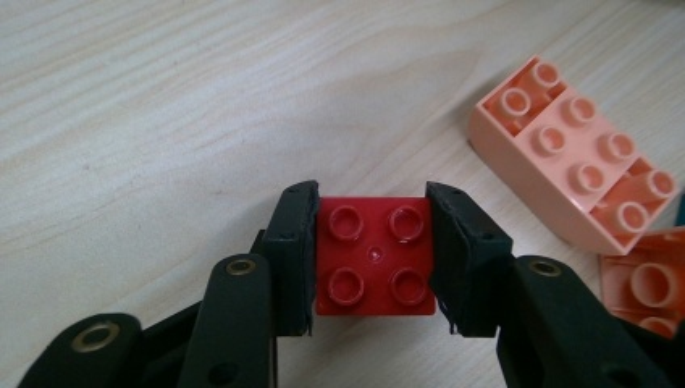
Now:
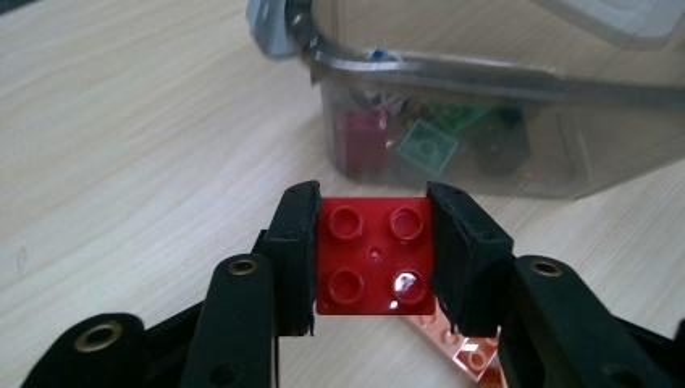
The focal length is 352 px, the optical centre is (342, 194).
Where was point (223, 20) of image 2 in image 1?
out of view
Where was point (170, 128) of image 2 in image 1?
out of view
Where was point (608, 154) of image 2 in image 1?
out of view
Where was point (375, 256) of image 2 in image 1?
moved
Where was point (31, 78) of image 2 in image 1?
out of view
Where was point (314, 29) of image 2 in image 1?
out of view
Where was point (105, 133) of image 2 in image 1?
out of view
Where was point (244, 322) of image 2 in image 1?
on the gripper
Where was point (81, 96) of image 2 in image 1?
out of view
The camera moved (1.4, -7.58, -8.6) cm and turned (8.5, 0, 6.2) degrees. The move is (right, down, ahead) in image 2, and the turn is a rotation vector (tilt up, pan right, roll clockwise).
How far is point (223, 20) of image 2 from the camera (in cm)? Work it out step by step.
In image 1: out of view, so can't triangulate
Depth by eye ≈ 30.9 cm
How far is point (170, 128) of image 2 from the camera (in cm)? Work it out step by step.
In image 1: out of view, so can't triangulate
Depth by eye ≈ 26.1 cm
